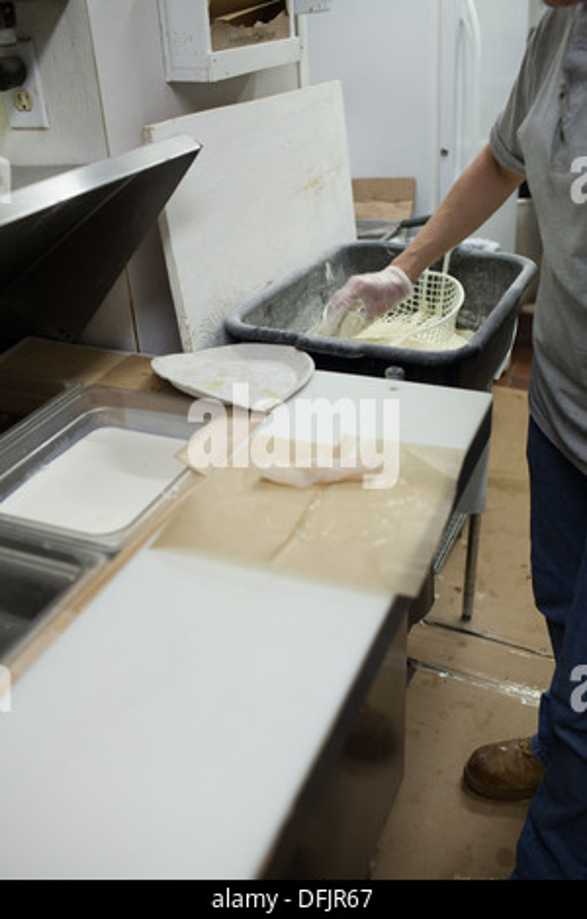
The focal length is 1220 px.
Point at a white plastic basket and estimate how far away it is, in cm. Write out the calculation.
Location: (421, 315)
Edge pixels: (366, 341), (462, 288)
Apparent span = √((462 - 366)² + (341 - 288)²) = 110 px
Real span ≈ 23.1 cm
Depth = focal length · real span / apparent span = 1220 · 23.1 / 110 = 256.2 cm
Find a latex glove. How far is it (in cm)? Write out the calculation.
Location: (364, 302)
Edge pixels: (316, 333), (406, 274)
Apparent span = √((406 - 316)² + (333 - 274)²) = 108 px
Real span ≈ 20.2 cm
Depth = focal length · real span / apparent span = 1220 · 20.2 / 108 = 228.2 cm
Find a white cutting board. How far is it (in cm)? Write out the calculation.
Location: (255, 202)
Edge pixels: (182, 345), (327, 83)
Apparent span = √((327 - 182)² + (345 - 83)²) = 299 px
Real span ≈ 57.8 cm
Depth = focal length · real span / apparent span = 1220 · 57.8 / 299 = 235.8 cm
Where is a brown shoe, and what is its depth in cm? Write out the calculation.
Location: (503, 771)
Edge pixels: (464, 775), (542, 767)
Apparent span = √((542 - 464)² + (775 - 767)²) = 78 px
Real span ≈ 14.6 cm
Depth = focal length · real span / apparent span = 1220 · 14.6 / 78 = 228.4 cm
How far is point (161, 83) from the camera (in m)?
2.137
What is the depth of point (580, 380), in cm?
191.1
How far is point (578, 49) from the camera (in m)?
1.824
